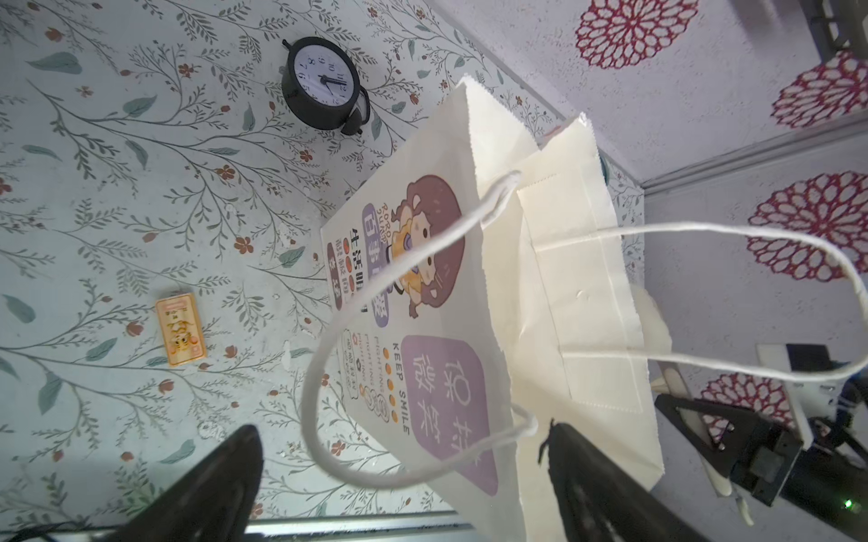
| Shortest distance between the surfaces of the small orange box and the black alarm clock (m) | 0.216 meters |
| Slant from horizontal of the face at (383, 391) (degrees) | 90 degrees |
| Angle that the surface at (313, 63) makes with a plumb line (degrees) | 81 degrees |
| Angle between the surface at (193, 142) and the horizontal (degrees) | 0 degrees |
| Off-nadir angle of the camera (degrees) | 35 degrees |
